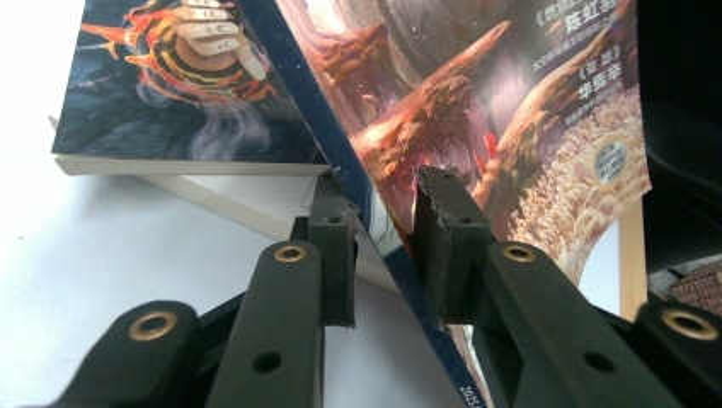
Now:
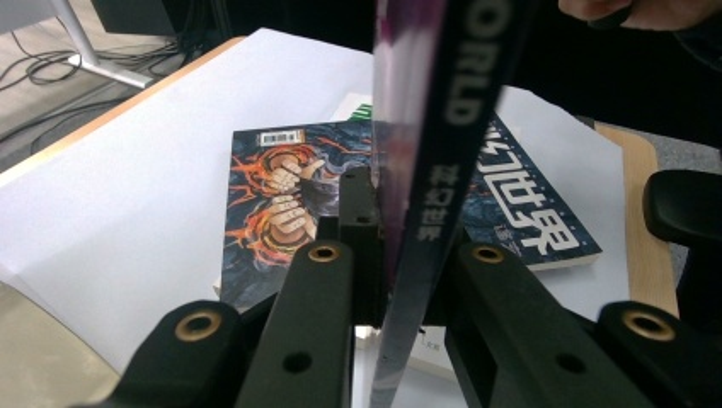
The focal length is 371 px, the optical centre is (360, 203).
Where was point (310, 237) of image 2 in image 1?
[246, 73]
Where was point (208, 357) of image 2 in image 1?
on the gripper
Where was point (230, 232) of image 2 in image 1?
[94, 26]
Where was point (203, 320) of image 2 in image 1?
on the gripper
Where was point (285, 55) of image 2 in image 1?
out of view
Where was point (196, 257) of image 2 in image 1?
[20, 67]
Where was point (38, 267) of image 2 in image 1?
out of view
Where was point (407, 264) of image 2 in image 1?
on the gripper
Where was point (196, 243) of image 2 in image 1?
[22, 44]
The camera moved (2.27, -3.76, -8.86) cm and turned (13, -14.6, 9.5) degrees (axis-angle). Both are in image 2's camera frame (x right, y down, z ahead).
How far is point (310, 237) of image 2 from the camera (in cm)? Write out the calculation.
Same point in image 1: (246, 73)
Lens distortion: small
Without the rotation = (246, 73) rotated by (-13, 14.6, -9.5) degrees = (335, 177)
Disparity in y = 177 − 237 = -60 px
Pixels from centre = 177 − 203 = -26 px
Depth = (focal length × move down − pixels from centre × move ahead) ÷ disparity = (371 × (-3.76) − (-26) × (-8.86)) ÷ (-60) = (-1394.96 − 230.36) ÷ (-60) = -1625.32 ÷ (-60) = 27.1 cm
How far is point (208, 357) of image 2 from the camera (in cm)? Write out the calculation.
Same point in image 1: it moves with the camera, so can't triangulate
Depth by eye ≈ 5.4 cm
